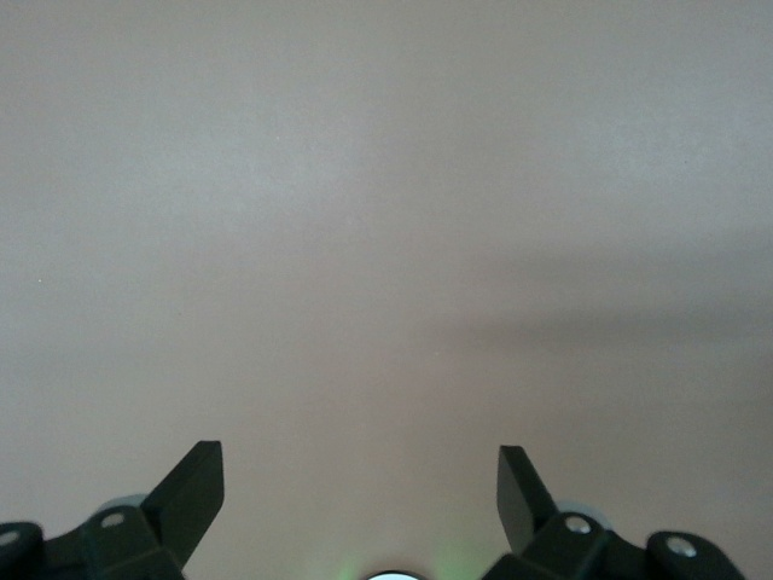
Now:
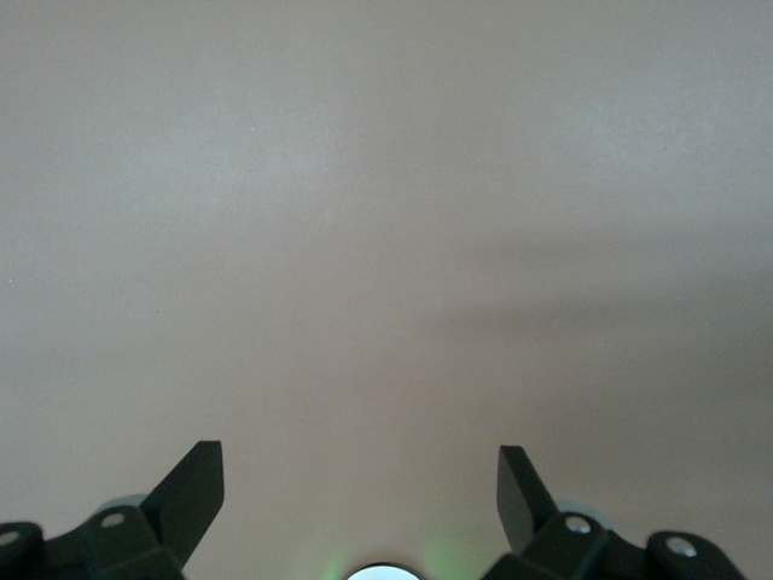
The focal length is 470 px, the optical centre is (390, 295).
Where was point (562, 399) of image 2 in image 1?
[578, 410]
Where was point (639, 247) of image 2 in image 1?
[658, 260]
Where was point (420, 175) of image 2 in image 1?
[442, 185]
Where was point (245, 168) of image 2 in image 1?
[270, 175]
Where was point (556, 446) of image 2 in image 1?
[571, 457]
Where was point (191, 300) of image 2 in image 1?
[213, 303]
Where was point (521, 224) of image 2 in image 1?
[540, 235]
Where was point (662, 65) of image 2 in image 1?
[684, 81]
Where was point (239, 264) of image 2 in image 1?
[261, 268]
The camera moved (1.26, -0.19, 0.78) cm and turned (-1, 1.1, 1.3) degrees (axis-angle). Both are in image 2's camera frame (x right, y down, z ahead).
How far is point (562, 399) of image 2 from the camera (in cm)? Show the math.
Match in image 1: (578, 410)
Lens distortion: small
Without the rotation = (578, 410) rotated by (1, -1.1, -1.3) degrees = (569, 396)
Shift in x = 569 − 562 = 7 px, too small to triangulate
Depth ≈ 63.7 cm
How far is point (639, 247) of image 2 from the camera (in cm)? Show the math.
Match in image 1: (658, 260)
Lens distortion: small
Without the rotation = (658, 260) rotated by (1, -1.1, -1.3) degrees = (646, 246)
Shift in x = 646 − 639 = 7 px, too small to triangulate
Depth ≈ 59.5 cm
